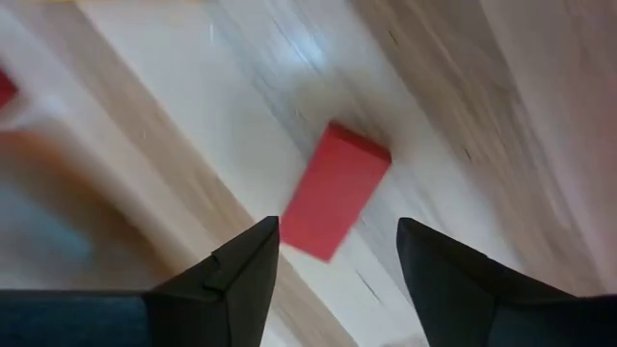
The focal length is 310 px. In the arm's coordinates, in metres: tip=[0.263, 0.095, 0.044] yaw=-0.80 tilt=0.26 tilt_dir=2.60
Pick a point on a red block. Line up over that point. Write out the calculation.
Red block: at (336, 191)
Where the gripper would land: (350, 198)
Gap right in the image ≈ -0.006 m
Gap up in the image ≈ 0.003 m
Image right, in the arm's axes = (cos(yaw), sin(yaw)) = (cos(-0.80), sin(-0.80)) = (0.697, -0.717)
Image up, in the arm's axes = (-sin(yaw), cos(yaw)) = (0.717, 0.697)
Move = gap right × image right + gap up × image up = -0.006 × (0.697, -0.717) + 0.003 × (0.717, 0.697) = (-0.002, 0.006) m
Goal = tip + move = (0.263, 0.095) + (-0.002, 0.006) = (0.261, 0.101) m
Distance to move = √((-0.002)² + 0.006²) = 0.006 m
Lined up before moving (within 0.02 m)? 0.006 < 0.02, so yes
